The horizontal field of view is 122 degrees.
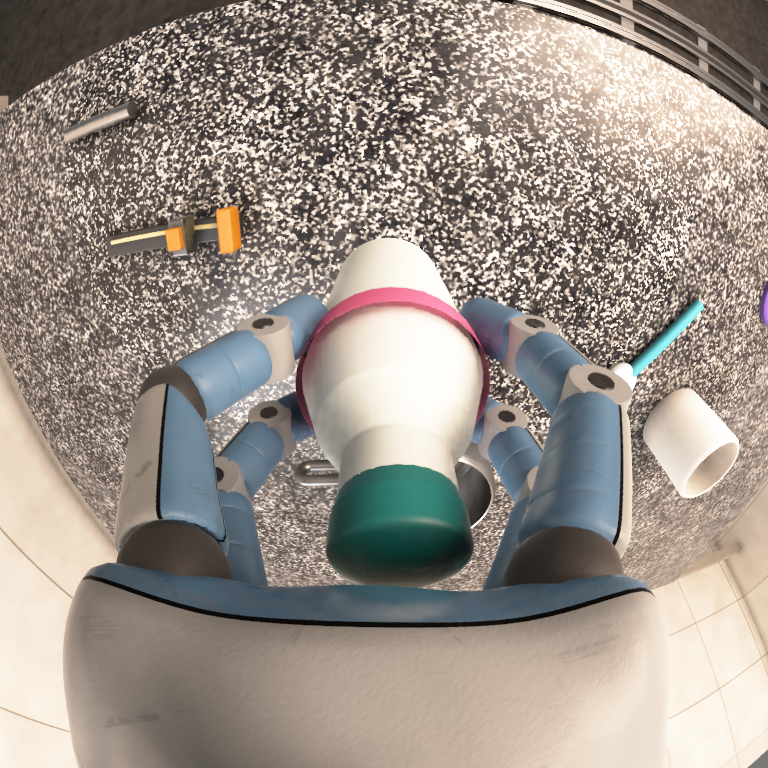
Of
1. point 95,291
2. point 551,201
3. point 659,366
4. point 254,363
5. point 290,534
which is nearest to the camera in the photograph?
point 254,363

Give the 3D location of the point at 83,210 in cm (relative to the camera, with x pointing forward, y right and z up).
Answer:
(29.1, -35.9, 20.7)

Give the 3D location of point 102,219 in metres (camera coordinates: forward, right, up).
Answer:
(0.302, -0.329, 0.192)

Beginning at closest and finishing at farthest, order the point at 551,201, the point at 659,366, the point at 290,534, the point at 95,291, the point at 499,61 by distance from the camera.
1. the point at 499,61
2. the point at 551,201
3. the point at 95,291
4. the point at 659,366
5. the point at 290,534

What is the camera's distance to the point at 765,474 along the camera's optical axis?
0.627 m

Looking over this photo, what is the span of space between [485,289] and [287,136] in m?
0.255

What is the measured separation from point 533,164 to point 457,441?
1.091 feet

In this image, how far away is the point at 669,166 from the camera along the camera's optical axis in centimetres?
27.0

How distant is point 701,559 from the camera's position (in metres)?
1.023

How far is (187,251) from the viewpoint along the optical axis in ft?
0.996

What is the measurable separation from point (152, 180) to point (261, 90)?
14.9 centimetres

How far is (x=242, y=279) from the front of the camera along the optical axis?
35.7cm

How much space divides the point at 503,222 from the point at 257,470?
13.03 inches

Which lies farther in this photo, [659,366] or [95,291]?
[659,366]

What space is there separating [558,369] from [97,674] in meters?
0.104

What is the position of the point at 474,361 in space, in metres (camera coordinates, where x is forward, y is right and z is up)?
(0.105, 0.027, 0.007)

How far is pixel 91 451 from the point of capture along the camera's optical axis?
511 millimetres

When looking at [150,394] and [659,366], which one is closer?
[150,394]

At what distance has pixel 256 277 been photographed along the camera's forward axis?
357 millimetres

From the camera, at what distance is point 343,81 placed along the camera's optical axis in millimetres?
249

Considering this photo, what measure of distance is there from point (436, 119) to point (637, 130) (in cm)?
22.8

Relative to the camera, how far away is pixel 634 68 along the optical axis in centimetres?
21.2

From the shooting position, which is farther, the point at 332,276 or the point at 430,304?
the point at 332,276
